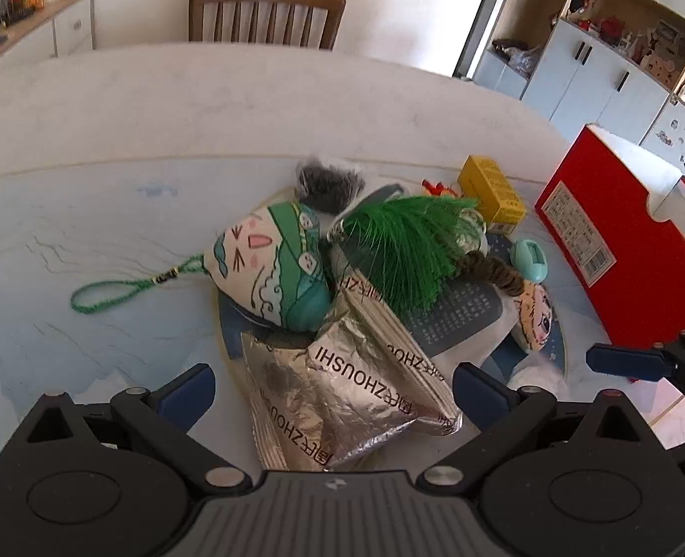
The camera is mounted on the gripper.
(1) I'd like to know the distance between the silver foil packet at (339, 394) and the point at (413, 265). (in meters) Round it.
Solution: Roughly 0.07 meters
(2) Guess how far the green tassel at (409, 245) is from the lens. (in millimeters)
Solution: Roughly 166 millimeters
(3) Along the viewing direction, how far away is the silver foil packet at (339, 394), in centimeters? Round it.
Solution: Roughly 14 centimeters
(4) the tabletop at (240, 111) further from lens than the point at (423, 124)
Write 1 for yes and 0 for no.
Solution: 0
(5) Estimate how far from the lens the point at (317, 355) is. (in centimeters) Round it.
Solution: Roughly 14 centimeters
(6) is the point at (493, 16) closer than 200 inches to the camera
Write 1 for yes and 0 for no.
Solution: 1
